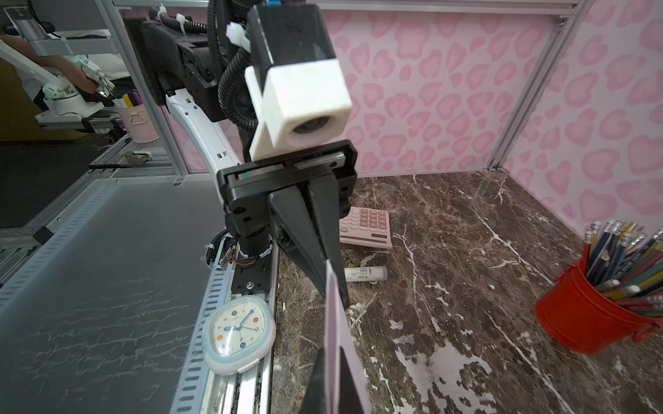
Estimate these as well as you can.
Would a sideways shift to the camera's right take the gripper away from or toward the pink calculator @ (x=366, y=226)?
toward
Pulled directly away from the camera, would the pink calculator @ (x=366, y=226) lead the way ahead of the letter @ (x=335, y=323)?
yes
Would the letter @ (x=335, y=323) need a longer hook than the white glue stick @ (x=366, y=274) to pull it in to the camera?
no
